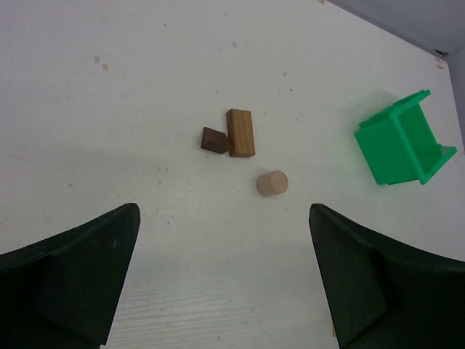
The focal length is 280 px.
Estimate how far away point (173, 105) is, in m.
0.333
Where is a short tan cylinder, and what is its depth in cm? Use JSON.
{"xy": [272, 183], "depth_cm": 34.6}
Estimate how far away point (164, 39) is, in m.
0.344
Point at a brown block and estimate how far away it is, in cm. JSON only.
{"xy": [240, 119], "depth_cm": 35.8}
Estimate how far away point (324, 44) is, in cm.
49.2
